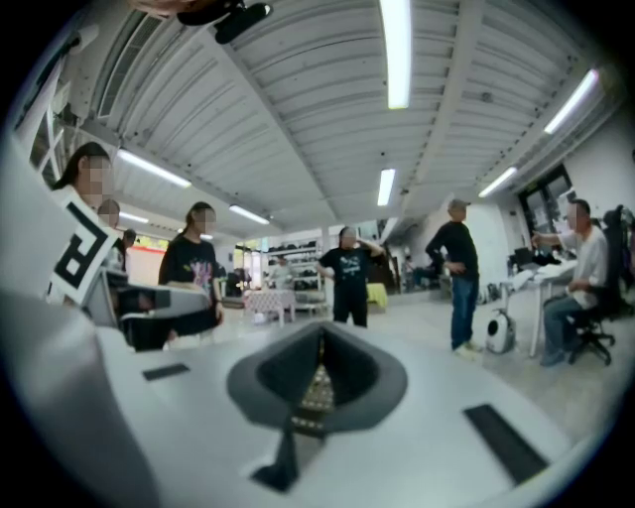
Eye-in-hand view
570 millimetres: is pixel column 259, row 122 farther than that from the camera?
yes
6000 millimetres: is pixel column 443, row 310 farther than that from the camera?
no
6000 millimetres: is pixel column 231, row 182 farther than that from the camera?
no
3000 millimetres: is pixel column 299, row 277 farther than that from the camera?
yes
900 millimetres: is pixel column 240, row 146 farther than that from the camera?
yes
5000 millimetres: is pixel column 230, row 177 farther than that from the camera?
no
